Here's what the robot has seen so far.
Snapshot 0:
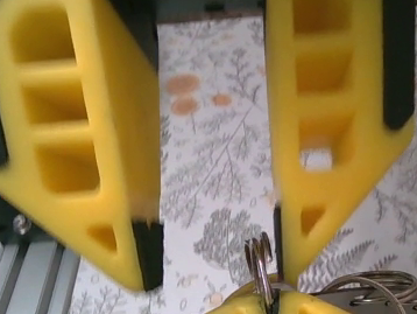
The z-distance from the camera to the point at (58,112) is 9.2 centimetres.
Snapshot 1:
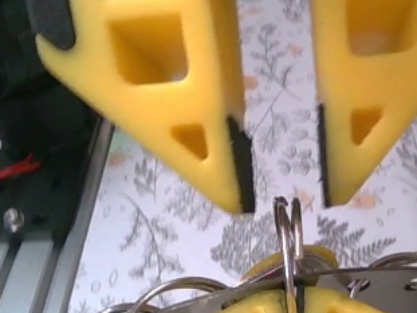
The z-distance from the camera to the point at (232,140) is 8.0 centimetres.
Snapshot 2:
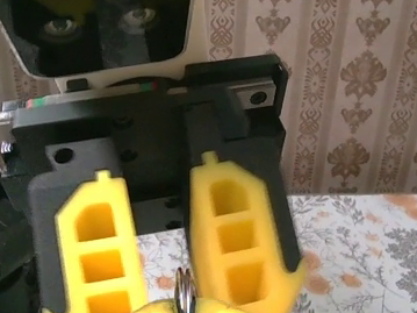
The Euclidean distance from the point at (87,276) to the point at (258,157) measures 5.9 centimetres.
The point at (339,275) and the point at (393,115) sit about 31.1 centimetres from each other.
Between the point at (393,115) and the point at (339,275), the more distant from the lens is the point at (393,115).
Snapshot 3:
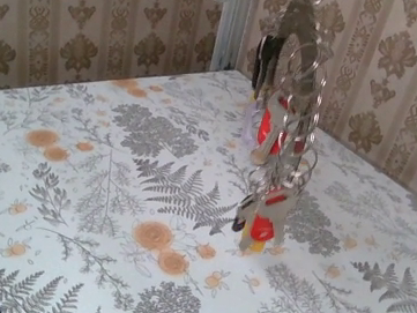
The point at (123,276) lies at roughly 42.6 centimetres from the camera.
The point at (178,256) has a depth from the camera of 46.0 centimetres.
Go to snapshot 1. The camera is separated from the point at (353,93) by 7.4 centimetres.
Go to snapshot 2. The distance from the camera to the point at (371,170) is 75.6 centimetres.
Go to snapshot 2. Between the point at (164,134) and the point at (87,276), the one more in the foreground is the point at (87,276).
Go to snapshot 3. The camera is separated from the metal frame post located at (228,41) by 94.5 centimetres.
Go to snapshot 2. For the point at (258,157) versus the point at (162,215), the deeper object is the point at (162,215).
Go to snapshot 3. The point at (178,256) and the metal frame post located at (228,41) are 59.8 centimetres apart.
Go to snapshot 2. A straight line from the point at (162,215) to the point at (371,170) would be 64.4 centimetres long.
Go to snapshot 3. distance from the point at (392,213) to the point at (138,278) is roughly 35.3 centimetres
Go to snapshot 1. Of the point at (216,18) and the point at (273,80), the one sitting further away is the point at (273,80).
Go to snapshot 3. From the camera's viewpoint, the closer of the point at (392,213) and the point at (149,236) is the point at (149,236).
